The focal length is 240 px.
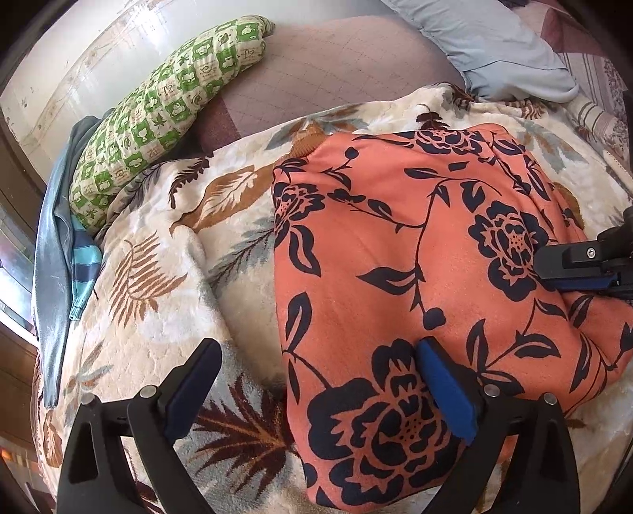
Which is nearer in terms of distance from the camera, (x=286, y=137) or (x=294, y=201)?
(x=294, y=201)

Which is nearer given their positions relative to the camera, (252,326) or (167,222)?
(252,326)

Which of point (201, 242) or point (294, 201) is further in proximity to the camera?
point (201, 242)

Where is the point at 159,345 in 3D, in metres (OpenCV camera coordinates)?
(-0.145, 0.068, 0.184)

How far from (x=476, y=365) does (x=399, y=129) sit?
0.896 feet

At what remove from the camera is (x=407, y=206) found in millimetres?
135

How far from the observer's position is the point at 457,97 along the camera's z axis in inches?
10.63

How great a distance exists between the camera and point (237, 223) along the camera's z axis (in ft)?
0.818

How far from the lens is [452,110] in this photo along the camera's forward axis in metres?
0.267

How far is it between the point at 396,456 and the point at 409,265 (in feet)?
0.288

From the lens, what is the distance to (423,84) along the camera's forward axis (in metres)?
0.326

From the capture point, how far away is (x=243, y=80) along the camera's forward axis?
12.69 inches

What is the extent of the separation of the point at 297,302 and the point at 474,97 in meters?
0.465

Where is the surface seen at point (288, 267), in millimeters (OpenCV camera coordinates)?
(-14, -2, 125)

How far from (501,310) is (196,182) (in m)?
0.411

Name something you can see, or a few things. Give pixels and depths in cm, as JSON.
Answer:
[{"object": "leaf-print blanket", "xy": [150, 277], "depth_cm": 24.3}, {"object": "folded orange floral garment", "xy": [415, 277], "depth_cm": 11.2}]

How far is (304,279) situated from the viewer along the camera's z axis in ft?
0.380

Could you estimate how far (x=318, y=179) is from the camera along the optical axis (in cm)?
17.2
